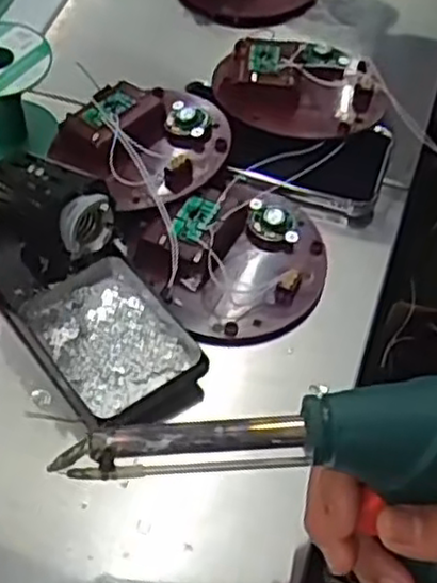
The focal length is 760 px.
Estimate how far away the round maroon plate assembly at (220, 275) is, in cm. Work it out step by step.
Endpoints: (161, 298), (317, 226)
True size ≈ 10.7 cm
Size in the image = √((317 − 161)² + (298 − 226)²) = 172 px
Depth = focal length × true size ÷ size in the image = 760 × 10.7 ÷ 172 = 47.3 cm
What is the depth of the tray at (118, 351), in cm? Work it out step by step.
Endpoints: (68, 277), (171, 418)
True size ≈ 10.1 cm
Size in the image = √((171 − 68)² + (418 − 277)²) = 175 px
Depth = focal length × true size ÷ size in the image = 760 × 10.1 ÷ 175 = 43.9 cm
